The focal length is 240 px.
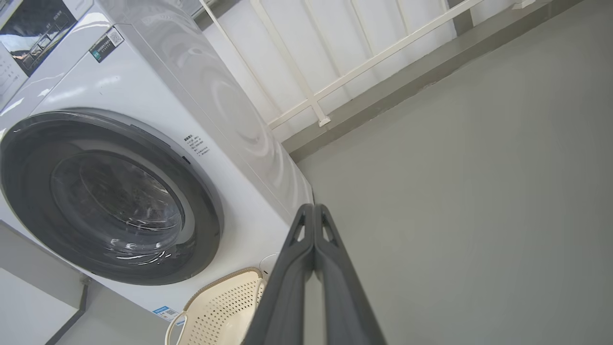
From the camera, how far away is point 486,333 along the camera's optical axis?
1.201 ft

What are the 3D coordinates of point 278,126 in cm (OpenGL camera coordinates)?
(-14.7, 23.6, -123.2)

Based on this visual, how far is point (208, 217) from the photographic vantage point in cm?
49.5

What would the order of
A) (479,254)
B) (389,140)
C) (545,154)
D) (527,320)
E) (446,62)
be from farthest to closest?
(446,62), (389,140), (545,154), (479,254), (527,320)

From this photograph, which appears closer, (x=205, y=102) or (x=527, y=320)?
(x=527, y=320)

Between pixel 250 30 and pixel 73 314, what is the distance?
1825mm

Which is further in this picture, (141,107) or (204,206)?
(204,206)

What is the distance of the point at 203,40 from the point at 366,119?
87.6cm

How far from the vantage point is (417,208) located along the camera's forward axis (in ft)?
2.109

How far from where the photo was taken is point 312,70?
121.3 centimetres

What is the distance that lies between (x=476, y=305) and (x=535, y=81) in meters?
0.807

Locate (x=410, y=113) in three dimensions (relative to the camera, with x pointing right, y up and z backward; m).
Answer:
(0.480, 0.267, -1.074)

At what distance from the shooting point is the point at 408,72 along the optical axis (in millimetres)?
1259

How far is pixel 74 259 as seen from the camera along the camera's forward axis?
0.547 meters

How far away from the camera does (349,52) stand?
3.889ft

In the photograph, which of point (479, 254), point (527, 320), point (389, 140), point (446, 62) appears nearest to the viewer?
point (527, 320)

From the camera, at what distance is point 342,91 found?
133.6cm

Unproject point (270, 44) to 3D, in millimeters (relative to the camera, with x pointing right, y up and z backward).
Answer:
(-171, 610, -1115)

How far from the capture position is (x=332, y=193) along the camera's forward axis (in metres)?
0.939

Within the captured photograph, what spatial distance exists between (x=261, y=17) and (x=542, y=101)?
1069mm

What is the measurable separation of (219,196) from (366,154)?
2.251 feet

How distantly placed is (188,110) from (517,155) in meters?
0.786
